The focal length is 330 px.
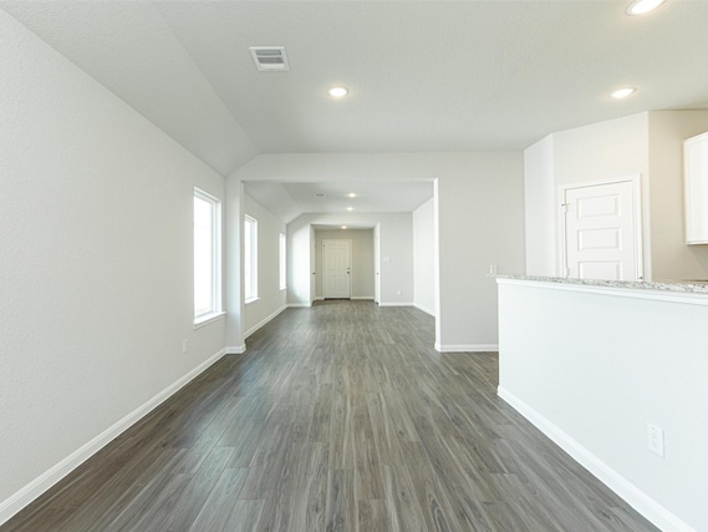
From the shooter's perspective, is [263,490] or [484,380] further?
[484,380]

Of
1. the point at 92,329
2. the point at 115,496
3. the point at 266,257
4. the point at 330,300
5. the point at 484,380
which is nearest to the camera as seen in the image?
the point at 115,496

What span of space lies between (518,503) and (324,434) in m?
1.16

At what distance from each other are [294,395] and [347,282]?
7949mm

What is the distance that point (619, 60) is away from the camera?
2.48 metres

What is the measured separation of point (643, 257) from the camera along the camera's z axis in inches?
133

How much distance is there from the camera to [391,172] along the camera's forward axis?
14.3 feet

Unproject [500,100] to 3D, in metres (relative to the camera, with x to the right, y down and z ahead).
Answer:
(1.30, -1.48, 3.04)

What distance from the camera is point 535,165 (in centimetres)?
419

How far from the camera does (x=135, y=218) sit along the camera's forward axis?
2380 mm

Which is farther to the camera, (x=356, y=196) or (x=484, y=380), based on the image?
(x=356, y=196)

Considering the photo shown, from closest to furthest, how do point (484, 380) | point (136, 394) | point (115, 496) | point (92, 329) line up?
point (115, 496), point (92, 329), point (136, 394), point (484, 380)

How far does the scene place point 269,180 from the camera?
431cm

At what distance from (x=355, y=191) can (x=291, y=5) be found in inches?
179

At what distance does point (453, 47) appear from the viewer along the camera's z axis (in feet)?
7.40

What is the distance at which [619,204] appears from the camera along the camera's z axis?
11.6 feet

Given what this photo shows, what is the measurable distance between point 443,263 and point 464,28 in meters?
2.71

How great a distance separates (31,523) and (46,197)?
1526 mm

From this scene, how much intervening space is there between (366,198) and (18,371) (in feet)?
20.5

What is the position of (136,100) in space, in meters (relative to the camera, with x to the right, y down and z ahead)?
(-1.56, -1.18, 2.29)

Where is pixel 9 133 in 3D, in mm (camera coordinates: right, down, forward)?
(-1602, -612, 1455)

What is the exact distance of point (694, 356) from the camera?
1387mm

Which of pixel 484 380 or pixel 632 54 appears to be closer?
pixel 632 54
